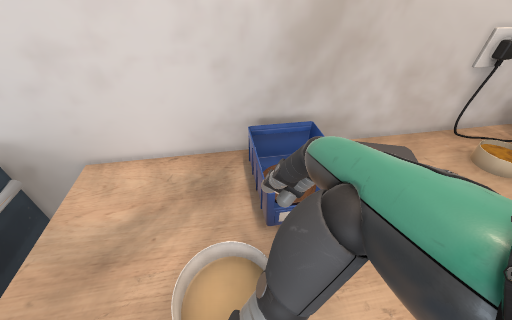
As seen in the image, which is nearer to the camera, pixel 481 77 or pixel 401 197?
pixel 401 197

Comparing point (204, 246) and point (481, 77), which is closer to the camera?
point (204, 246)

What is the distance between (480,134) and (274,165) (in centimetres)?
62.2

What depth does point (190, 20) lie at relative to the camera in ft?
1.246

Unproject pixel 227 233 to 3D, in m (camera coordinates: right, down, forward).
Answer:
(-0.049, 0.125, 0.378)

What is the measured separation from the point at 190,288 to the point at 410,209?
0.261 metres

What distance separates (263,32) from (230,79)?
10.6cm

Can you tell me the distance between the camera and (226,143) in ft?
1.803

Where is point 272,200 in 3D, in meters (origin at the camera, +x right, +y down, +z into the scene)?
(0.025, 0.062, 0.340)

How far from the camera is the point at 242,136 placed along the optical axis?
54.5 centimetres

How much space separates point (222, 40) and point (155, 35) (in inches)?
4.52

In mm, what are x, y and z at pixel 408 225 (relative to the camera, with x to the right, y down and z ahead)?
(46, 20, 66)

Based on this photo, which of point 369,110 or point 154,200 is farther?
point 369,110

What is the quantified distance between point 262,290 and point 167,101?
436 mm

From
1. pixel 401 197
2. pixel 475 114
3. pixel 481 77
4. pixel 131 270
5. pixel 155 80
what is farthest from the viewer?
pixel 475 114

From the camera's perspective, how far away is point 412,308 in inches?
2.59

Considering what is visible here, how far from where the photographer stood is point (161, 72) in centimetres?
42.3

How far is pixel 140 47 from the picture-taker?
391mm

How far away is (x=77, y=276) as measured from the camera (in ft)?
1.052

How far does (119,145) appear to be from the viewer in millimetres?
502

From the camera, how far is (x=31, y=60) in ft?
1.230

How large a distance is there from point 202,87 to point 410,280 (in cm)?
45.8

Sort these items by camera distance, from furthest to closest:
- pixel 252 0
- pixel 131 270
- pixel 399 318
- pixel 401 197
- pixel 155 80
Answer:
pixel 155 80 → pixel 252 0 → pixel 131 270 → pixel 399 318 → pixel 401 197
